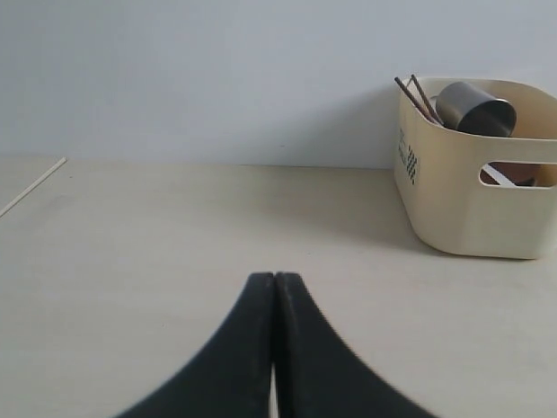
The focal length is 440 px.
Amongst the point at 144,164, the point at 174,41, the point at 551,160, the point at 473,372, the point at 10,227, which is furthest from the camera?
the point at 144,164

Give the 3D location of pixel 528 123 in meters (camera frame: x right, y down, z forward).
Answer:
(0.317, -0.109, 0.565)

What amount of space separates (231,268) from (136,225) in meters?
0.144

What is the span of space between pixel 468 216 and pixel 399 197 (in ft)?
0.485

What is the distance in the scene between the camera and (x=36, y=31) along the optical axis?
1.895 ft

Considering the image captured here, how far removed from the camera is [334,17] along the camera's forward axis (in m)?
0.554

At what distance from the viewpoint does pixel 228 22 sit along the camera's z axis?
1.843 feet

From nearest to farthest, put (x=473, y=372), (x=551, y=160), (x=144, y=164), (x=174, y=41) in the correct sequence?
(x=473, y=372) < (x=551, y=160) < (x=174, y=41) < (x=144, y=164)

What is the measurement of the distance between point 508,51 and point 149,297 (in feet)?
1.737

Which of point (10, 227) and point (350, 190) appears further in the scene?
point (350, 190)

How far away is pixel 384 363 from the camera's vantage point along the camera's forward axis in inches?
14.11

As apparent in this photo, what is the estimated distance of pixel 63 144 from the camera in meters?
0.669

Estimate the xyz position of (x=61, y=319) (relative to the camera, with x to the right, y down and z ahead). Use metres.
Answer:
(-0.189, 0.096, 0.392)

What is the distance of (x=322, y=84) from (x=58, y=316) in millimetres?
422

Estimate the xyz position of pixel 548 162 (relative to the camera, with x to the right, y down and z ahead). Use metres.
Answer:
(0.248, -0.043, 0.411)

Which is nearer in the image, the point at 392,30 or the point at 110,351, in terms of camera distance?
the point at 110,351

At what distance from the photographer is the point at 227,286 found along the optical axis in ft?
1.424

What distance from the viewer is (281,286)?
0.353 feet

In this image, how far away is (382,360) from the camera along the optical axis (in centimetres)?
36.2

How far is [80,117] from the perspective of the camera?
25.33 inches

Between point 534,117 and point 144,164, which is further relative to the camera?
point 144,164

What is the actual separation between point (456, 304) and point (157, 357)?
0.885 ft

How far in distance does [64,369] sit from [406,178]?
0.413 metres
